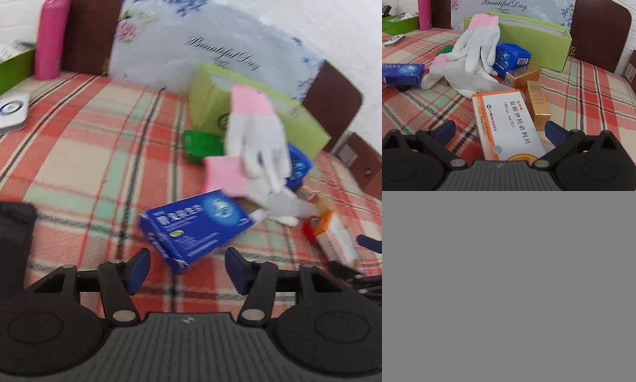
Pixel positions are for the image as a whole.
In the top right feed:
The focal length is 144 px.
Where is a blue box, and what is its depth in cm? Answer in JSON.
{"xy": [511, 58], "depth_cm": 25.5}
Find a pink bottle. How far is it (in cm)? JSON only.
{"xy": [424, 11], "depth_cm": 53.1}
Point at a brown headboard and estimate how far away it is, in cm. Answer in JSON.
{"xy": [599, 29], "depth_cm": 35.2}
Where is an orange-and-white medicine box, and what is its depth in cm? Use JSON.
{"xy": [511, 122], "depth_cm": 14.1}
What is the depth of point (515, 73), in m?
0.252
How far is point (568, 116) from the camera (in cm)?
22.0
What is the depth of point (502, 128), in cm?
13.5
